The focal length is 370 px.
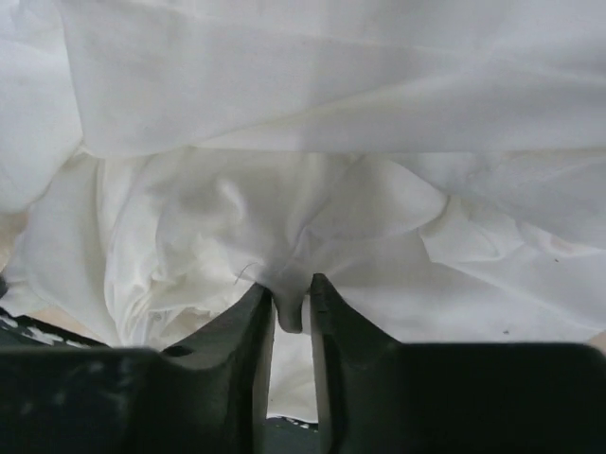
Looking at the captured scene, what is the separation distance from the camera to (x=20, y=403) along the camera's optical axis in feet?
0.101

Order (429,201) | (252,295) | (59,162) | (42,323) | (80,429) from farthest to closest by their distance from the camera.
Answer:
(42,323), (59,162), (429,201), (252,295), (80,429)

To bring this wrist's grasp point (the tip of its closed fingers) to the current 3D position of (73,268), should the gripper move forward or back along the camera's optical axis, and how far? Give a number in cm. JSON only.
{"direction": "forward", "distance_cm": 2.5}

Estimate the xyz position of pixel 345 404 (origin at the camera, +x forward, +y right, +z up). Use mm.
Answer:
(50, 6, -24)

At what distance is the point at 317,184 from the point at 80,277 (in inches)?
4.86

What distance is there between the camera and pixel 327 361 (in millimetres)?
75

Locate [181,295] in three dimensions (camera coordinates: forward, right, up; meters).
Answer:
(0.164, -0.054, -0.029)

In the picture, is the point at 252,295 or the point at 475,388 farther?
the point at 252,295

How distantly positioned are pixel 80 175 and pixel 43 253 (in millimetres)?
42

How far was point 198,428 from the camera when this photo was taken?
0.146ft

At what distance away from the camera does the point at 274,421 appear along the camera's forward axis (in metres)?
0.245

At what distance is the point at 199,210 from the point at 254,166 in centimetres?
2.8

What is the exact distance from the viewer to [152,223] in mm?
156

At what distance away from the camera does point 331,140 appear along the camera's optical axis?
0.442ft

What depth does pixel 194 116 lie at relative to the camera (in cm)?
13.8

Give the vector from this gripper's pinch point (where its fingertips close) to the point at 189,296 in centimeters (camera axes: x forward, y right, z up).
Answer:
(1.3, -4.6, -0.9)

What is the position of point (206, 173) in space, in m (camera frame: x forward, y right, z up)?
(0.147, -0.038, 0.022)

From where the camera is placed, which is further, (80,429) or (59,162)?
(59,162)

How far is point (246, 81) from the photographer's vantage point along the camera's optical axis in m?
0.131

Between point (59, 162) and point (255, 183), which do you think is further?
point (59, 162)

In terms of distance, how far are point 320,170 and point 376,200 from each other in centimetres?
2.5

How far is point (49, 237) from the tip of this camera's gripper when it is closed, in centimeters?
11.7

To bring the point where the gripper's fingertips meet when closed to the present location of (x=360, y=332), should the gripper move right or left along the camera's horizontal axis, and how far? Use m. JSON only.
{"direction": "right", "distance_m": 0.017}

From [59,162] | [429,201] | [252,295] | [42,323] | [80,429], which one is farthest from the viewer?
[42,323]

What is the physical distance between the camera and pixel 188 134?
0.142m

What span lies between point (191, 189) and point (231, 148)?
0.076ft
